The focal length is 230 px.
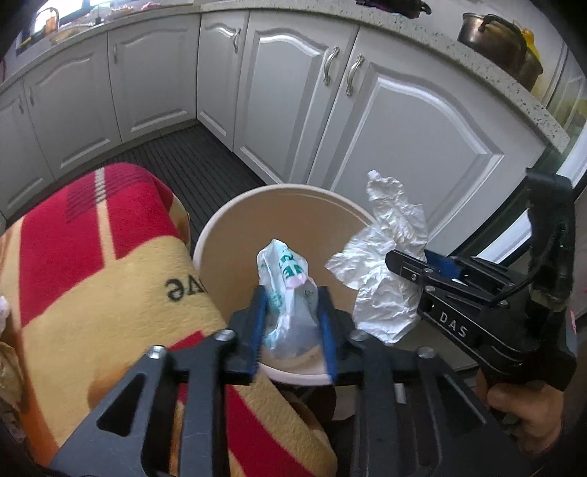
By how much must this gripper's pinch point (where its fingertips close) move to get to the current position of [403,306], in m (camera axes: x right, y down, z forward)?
(0.084, 0.014, 0.017)

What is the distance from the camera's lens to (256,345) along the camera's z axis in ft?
0.260

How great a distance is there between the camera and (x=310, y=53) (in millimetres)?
431

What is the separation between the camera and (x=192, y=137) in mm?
1076

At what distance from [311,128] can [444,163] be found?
1.207 ft

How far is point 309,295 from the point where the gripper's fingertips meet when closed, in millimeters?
24

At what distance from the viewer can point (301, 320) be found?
0.103 meters

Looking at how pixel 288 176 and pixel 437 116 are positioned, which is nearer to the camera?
pixel 437 116

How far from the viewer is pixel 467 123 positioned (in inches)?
10.80

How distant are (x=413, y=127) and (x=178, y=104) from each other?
1.176 meters

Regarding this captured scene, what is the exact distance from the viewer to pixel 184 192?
853 millimetres

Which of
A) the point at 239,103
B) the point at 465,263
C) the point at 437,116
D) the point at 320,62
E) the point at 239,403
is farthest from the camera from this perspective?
the point at 239,103

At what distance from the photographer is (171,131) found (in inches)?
41.92

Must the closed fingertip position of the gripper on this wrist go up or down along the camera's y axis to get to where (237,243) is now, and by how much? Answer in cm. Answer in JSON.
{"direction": "up", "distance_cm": 3.1}

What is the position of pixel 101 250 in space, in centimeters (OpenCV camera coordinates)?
(-15.8, 0.8, 14.1)

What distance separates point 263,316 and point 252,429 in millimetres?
81

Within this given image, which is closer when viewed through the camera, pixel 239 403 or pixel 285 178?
pixel 239 403

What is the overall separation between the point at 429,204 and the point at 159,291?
501 millimetres

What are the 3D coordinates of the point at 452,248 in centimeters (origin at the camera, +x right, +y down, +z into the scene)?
(37.0, 1.9, 41.8)

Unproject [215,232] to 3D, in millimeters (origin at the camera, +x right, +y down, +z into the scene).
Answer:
(-90, -9, 264)

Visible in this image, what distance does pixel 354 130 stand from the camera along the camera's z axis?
479mm

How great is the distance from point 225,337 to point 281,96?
69.9 centimetres

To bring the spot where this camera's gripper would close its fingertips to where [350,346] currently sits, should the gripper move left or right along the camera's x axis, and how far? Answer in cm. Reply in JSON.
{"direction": "right", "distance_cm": 2.2}

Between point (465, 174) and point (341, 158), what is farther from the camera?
point (341, 158)

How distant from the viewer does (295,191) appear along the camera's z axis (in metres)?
0.324

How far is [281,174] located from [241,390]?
0.751 meters

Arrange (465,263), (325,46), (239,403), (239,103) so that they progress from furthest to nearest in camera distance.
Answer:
(239,103) > (325,46) > (465,263) > (239,403)
